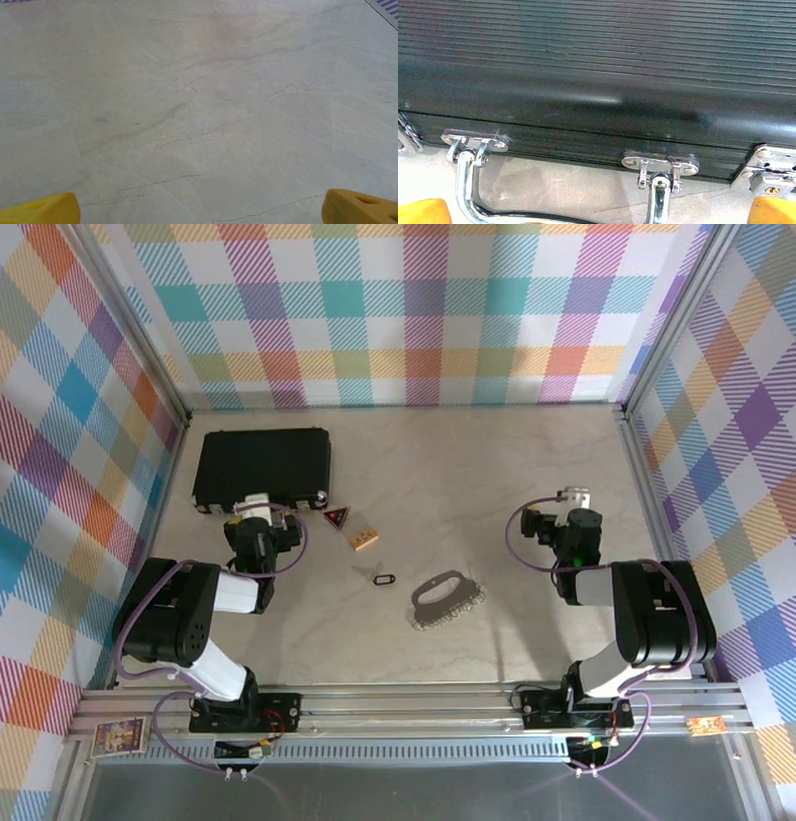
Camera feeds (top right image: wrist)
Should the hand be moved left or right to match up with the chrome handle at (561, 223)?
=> left
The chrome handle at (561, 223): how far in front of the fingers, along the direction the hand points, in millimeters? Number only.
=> 36
